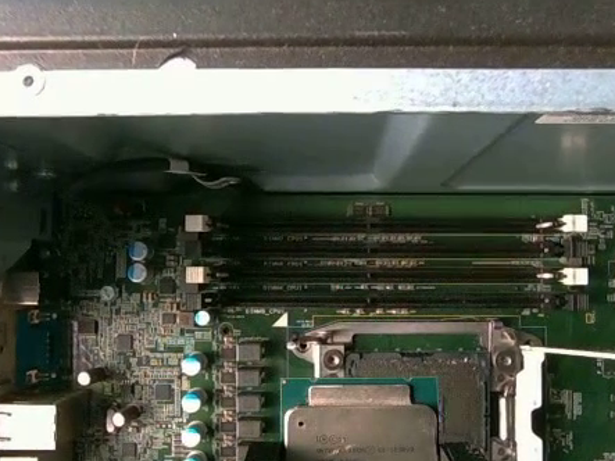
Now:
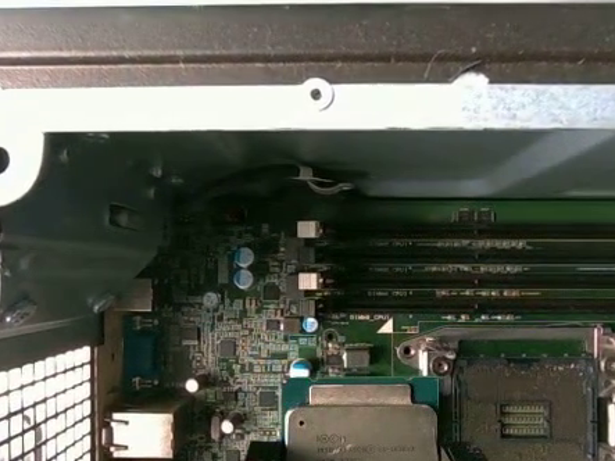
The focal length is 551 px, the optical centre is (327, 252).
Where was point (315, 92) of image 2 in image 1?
[28, 79]
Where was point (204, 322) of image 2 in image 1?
[102, 316]
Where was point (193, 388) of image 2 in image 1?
[85, 380]
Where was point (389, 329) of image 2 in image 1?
[284, 323]
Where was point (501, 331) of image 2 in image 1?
[396, 325]
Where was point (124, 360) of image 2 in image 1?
[17, 353]
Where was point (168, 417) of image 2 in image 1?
[51, 409]
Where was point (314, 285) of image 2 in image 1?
[201, 279]
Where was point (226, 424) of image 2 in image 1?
[117, 416]
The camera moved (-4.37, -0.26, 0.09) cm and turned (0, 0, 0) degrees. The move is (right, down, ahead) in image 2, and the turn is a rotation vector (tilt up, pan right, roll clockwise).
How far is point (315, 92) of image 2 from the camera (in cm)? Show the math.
Same point in image 1: (28, 79)
Lens distortion: small
Corrected for the turn = (28, 79) rotated by (0, 0, 0) degrees = (28, 79)
Disparity in x = 28 - 315 = -287 px
Pixels from centre = 28 - 327 = -299 px
Depth = (focal length * move right - pixels from centre * move ahead) / disparity = (551 * (-4.37) - (-299) * 0.09) / (-287) = (-2407.87 - (-26.91)) / (-287) = -2380.96 / (-287) = 8.3 cm
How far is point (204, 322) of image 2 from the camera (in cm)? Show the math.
Same point in image 1: (102, 316)
Lens distortion: small
Corrected for the turn = (102, 316) rotated by (0, 0, 0) degrees = (102, 316)
Disparity in x = 102 - 204 = -102 px
Pixels from centre = 102 - 327 = -225 px
Depth = (focal length * move right - pixels from centre * move ahead) / disparity = (551 * (-4.37) - (-225) * 0.09) / (-102) = (-2407.87 - (-20.25)) / (-102) = -2387.62 / (-102) = 23.4 cm
